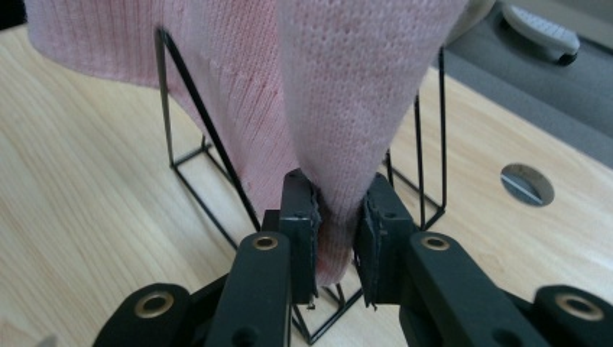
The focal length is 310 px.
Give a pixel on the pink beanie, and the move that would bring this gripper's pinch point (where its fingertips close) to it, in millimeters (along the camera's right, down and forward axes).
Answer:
(347,87), offset (0, -27, -46)

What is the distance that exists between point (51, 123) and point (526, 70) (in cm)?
169.1

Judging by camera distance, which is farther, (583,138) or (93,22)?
(583,138)

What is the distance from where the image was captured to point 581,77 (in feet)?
4.50

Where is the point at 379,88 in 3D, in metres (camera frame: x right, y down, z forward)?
(0.016, -0.018, 0.066)

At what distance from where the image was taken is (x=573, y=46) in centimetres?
134.9

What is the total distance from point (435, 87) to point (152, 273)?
352 millimetres

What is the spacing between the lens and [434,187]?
290 mm

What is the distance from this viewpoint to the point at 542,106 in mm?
1253

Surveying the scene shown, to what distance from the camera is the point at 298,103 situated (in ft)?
0.25

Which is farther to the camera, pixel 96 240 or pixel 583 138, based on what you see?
pixel 583 138

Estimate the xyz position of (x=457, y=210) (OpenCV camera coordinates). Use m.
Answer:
(0.135, 0.032, 0.278)

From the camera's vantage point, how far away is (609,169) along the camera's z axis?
31.7cm

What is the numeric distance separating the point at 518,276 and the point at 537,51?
166.9 cm

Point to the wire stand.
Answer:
(195, 138)

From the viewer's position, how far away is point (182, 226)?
0.829 ft

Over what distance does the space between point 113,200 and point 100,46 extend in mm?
173

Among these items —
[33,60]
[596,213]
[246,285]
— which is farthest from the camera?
[33,60]

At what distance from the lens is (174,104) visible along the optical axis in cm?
32.8
